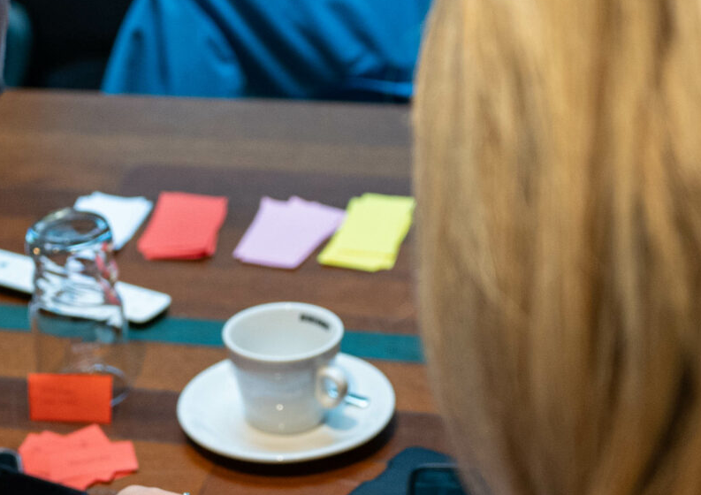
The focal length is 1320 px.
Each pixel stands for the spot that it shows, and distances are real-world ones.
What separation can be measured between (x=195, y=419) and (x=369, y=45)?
150 centimetres

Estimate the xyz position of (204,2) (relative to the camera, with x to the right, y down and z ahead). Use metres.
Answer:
(-0.29, -0.48, 2.62)

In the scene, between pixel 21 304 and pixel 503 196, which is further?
pixel 21 304

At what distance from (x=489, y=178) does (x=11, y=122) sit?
164cm

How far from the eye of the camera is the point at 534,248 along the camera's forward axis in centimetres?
61

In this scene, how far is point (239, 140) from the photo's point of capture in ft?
6.71

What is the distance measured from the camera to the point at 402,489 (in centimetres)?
125

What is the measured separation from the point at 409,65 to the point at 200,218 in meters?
1.06

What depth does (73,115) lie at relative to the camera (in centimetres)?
215

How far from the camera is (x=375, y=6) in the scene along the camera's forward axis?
2.72m

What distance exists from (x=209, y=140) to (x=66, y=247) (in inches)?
23.3

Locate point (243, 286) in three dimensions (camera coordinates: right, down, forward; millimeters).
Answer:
(-135, 50, 1659)

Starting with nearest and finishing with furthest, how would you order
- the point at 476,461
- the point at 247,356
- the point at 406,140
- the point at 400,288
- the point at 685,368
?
the point at 685,368 → the point at 476,461 → the point at 247,356 → the point at 400,288 → the point at 406,140

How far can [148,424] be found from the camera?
141 centimetres

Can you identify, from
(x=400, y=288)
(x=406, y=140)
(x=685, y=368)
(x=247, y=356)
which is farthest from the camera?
(x=406, y=140)

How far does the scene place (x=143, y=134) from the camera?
2070 mm

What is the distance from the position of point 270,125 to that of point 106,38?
2128mm

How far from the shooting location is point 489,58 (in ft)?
2.04

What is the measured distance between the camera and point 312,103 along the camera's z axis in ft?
7.06

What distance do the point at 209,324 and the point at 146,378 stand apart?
0.44 feet

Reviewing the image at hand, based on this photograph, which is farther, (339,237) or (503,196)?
(339,237)

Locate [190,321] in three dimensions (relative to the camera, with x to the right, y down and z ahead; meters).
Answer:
(-0.20, 0.09, 1.60)

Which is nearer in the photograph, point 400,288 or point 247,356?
point 247,356
